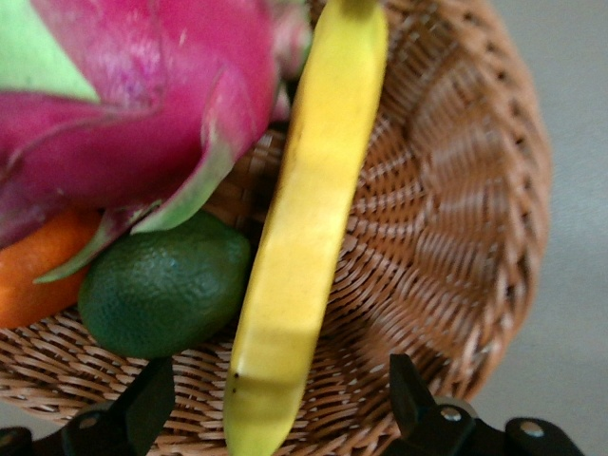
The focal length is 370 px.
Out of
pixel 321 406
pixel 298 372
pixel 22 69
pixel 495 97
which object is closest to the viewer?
pixel 22 69

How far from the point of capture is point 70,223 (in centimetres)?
15.9

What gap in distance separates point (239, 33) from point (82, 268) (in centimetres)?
12.6

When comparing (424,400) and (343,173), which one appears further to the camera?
(343,173)

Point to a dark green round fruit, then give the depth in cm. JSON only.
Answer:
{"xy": [162, 285], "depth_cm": 15.6}

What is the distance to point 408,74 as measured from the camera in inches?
6.41

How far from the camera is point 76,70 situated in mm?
106

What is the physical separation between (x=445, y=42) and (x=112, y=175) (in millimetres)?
131

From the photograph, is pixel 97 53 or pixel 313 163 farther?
pixel 313 163

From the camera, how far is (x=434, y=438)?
9.4cm

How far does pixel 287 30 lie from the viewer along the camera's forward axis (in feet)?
0.458

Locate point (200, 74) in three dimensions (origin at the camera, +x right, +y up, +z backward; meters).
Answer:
(-0.035, 0.051, -0.120)

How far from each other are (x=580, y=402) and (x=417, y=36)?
0.699 feet

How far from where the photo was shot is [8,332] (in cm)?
19.1

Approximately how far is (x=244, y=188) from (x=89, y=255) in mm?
80

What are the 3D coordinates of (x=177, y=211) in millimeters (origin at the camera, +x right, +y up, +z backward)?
(-48, 7, -137)

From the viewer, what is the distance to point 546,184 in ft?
0.434

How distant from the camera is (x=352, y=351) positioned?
0.188 m
